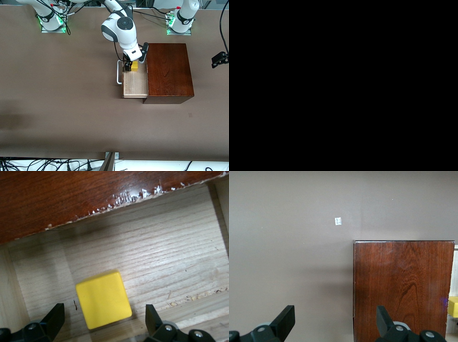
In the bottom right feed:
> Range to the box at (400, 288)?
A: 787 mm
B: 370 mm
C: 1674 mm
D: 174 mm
B
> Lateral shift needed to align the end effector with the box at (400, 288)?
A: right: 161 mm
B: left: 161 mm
A
